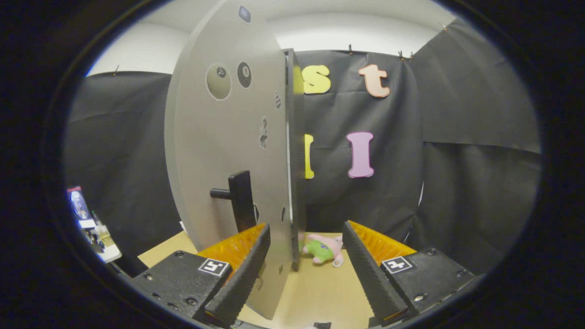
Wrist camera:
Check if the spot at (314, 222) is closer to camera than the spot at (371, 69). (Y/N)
N
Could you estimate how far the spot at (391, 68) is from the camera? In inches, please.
27.7 inches
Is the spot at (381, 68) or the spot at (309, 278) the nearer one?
The spot at (309, 278)
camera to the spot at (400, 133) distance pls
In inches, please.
30.7 inches
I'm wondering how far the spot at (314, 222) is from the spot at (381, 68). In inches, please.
49.0 inches
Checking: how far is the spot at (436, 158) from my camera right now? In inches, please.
26.0 inches
